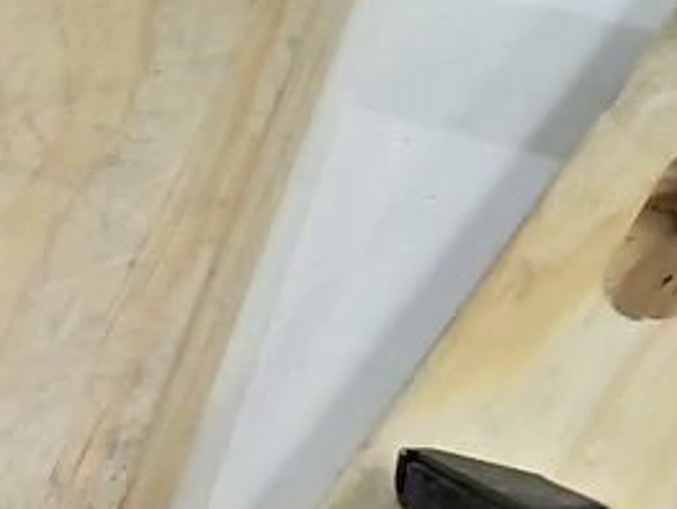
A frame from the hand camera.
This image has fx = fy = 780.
Operator: Is point <19, 165> nearer to the camera than point <413, 165>, or the other way round? Answer in a sentence.
Robot: In the comparison between point <413, 165> and point <19, 165>, the closer to the camera is point <19, 165>.
Operator: Which sits closer to the camera, point <523, 50> or the loose slotted leg @ <598, 381>, in this frame? Answer in a sentence.
Robot: Of point <523, 50> and the loose slotted leg @ <598, 381>, the one in front from the camera's view is the loose slotted leg @ <598, 381>.
Operator: Using depth, how far is the loose slotted leg @ <598, 381> from point <523, 50>? Answer in a sentence.
Robot: The distance from the loose slotted leg @ <598, 381> to point <523, 50> is 9.0 cm.
Operator: Note to self: check how much farther point <341, 227> is from the camera than point <194, 214>. Answer in a sentence.
Robot: The range offset of point <341, 227> beyond point <194, 214> is 4.2 cm.
